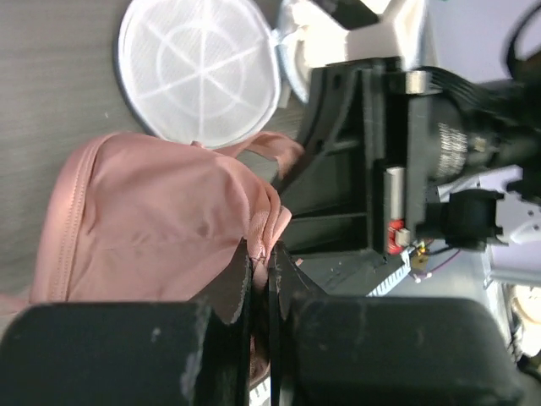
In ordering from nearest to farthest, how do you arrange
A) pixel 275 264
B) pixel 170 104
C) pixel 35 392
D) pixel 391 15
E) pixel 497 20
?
pixel 35 392, pixel 275 264, pixel 391 15, pixel 170 104, pixel 497 20

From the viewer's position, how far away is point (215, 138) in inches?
13.27

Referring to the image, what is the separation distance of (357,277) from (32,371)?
484mm

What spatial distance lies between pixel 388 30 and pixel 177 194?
0.127 m

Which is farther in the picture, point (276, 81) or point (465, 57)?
point (465, 57)

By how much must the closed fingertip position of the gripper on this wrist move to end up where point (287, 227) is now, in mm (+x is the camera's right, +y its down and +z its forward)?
(12, -6, 36)

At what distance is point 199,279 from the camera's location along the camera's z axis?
15.6cm

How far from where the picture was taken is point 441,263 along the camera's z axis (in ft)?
2.098

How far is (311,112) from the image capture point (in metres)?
0.183

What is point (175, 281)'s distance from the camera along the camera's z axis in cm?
15.9

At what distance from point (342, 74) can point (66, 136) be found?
0.229m

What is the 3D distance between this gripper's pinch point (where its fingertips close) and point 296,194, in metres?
0.042

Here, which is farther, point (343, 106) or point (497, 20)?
point (497, 20)

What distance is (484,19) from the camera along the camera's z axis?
0.650m

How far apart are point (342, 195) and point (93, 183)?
0.129m

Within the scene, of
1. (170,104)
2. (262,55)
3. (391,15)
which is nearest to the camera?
(391,15)

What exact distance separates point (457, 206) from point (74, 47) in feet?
1.634

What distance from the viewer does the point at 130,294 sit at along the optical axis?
6.34 inches

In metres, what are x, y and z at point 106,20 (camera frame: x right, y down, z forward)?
(-0.144, -0.160, 0.286)

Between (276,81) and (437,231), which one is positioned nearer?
(276,81)

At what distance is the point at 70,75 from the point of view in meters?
0.269

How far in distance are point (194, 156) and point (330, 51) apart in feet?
0.927

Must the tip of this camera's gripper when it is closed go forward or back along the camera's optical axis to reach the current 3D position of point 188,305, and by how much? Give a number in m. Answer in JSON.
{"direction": "back", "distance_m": 0.116}

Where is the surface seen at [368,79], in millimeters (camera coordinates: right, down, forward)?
(44, -57, 150)

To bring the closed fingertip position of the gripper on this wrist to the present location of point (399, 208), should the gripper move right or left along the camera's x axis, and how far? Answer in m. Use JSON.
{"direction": "right", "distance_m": 0.069}

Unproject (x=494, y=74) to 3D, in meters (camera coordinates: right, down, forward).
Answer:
(0.454, -0.267, 0.669)

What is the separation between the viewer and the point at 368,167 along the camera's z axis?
166 mm
